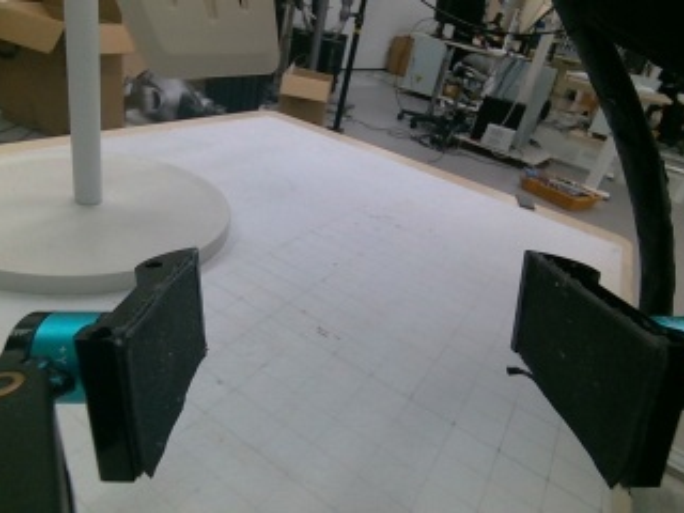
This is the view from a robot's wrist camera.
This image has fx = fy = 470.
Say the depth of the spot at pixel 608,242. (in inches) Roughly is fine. 21
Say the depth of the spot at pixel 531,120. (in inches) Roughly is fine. 134
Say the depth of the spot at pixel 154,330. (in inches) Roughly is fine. 3
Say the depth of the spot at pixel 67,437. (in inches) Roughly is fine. 7
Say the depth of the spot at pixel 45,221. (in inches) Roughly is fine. 12
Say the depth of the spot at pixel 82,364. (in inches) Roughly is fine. 3
